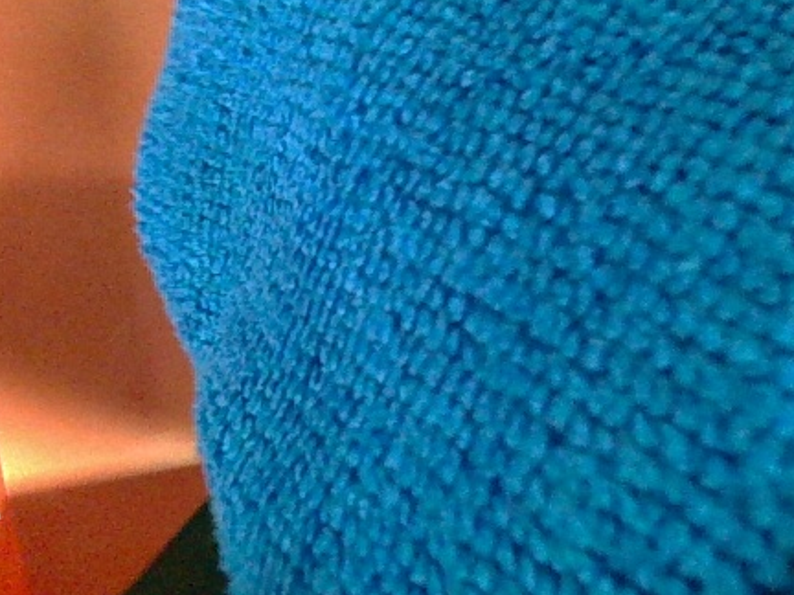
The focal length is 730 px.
whats the distance gripper tips -> the towel at pixel (555,272)
(in centimetres) Leave out the unit. 4.5
